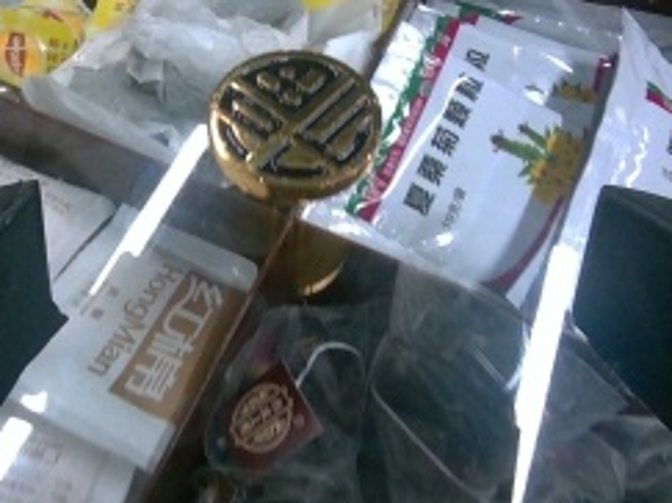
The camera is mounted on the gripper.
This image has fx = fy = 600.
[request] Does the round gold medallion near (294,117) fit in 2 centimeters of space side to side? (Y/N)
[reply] N.
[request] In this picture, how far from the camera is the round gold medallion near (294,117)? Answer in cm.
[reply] 11.2 centimeters.
